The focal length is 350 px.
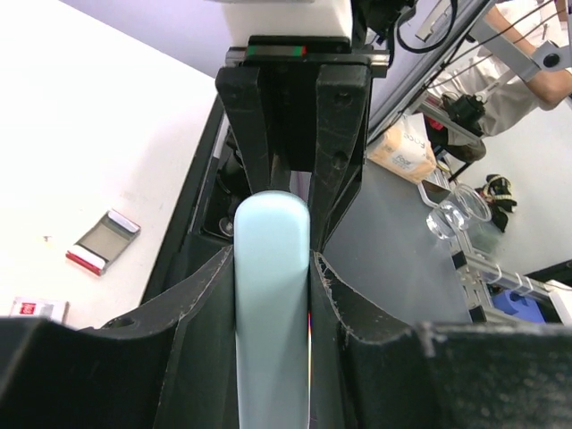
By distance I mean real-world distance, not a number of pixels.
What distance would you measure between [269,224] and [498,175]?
8.841 feet

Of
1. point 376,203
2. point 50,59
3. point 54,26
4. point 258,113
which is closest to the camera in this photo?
point 258,113

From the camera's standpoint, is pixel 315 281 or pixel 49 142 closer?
pixel 315 281

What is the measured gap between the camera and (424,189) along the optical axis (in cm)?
78.1

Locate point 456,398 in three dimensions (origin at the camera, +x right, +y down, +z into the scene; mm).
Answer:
(15, 15, 29)

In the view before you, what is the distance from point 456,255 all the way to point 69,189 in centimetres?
67.1

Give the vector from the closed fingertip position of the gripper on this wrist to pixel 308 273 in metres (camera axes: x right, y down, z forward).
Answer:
(0.013, 0.002, -0.028)

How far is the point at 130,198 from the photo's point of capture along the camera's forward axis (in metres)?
0.421

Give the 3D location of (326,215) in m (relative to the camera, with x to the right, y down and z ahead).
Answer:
(0.023, -0.001, 0.194)

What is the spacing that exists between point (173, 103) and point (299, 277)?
20.13 inches

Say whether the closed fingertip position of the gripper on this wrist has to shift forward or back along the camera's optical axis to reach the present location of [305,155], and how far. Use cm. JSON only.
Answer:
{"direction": "forward", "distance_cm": 7.1}

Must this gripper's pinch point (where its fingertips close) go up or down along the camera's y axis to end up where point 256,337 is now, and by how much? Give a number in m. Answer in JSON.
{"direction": "down", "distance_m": 0.029}

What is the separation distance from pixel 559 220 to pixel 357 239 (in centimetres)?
206.5

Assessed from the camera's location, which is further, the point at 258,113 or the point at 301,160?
the point at 301,160

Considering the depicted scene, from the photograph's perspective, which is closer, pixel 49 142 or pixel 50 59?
pixel 49 142

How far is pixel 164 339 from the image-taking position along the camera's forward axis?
0.058 metres

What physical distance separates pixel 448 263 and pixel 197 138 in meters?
0.522

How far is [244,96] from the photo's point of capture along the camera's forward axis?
0.545 feet

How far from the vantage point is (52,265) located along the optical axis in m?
0.337

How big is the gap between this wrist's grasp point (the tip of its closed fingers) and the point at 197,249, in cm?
29.6

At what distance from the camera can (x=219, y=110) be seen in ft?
1.986

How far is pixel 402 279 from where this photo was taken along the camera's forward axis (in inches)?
23.23

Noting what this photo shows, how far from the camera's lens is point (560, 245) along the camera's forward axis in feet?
6.497

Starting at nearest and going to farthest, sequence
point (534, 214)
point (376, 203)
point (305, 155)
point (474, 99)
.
point (305, 155)
point (376, 203)
point (474, 99)
point (534, 214)

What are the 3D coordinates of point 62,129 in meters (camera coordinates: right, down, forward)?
(-0.274, -0.110, 0.429)

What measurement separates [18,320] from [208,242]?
0.412 m

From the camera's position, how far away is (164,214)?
433 mm
